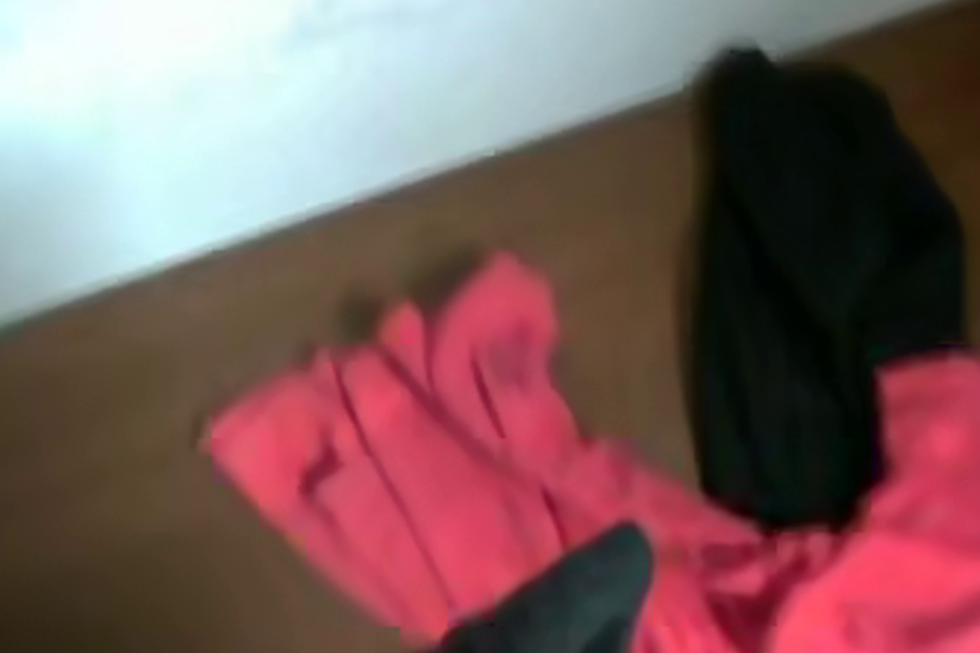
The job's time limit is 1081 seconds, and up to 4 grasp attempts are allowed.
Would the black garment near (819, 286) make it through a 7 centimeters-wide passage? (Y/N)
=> N.
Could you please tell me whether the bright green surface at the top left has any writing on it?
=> That surface is pale whitish-blue, not green.
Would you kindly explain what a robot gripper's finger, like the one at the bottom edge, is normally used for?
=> It is normally used for grasping and holding objects.
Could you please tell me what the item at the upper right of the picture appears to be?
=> It appears to be a piece of black fabric, possibly a garment.
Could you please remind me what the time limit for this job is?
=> The time limit for this job is 1081 seconds.
